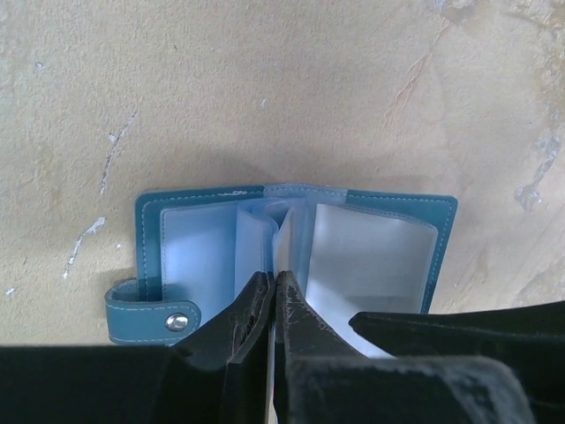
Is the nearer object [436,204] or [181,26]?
[181,26]

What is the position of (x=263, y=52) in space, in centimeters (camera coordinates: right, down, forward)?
(-0.8, -6.7, 16.0)

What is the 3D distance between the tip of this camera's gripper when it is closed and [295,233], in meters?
0.043

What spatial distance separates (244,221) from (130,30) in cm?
8.6

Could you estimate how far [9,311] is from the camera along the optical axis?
0.155 m

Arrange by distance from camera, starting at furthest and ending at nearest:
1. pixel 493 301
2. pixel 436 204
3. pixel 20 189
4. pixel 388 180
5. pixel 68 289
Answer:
1. pixel 493 301
2. pixel 388 180
3. pixel 436 204
4. pixel 68 289
5. pixel 20 189

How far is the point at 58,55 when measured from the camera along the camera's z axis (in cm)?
13.2

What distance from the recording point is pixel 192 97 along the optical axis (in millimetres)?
155

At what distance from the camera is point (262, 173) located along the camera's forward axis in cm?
18.0

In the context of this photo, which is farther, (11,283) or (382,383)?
(11,283)

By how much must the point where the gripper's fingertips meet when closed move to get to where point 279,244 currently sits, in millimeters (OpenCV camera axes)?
(1, -13, 9)

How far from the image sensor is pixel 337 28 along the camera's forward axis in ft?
0.556

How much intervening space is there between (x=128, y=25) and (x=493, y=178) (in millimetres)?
234

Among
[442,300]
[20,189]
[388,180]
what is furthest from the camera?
[442,300]

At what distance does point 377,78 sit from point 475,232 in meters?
0.146

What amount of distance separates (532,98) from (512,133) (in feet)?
0.083

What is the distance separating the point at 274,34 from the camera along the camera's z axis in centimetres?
15.9

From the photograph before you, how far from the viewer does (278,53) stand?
0.163 metres

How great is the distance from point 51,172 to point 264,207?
85 mm

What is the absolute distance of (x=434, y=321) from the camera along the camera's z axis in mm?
153

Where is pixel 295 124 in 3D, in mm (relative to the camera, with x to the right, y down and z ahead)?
(6, -41, 178)

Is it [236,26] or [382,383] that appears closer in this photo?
[382,383]

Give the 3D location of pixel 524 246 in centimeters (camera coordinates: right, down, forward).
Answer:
(19.9, 2.8, 30.1)

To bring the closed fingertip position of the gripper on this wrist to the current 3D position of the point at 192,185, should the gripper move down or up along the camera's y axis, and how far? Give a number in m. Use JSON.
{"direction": "up", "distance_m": 0.038}

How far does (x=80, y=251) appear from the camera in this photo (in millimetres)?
159

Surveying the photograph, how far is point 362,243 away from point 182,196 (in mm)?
90

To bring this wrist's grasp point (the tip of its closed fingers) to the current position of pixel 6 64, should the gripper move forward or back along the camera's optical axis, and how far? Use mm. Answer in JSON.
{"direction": "back", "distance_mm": 21}
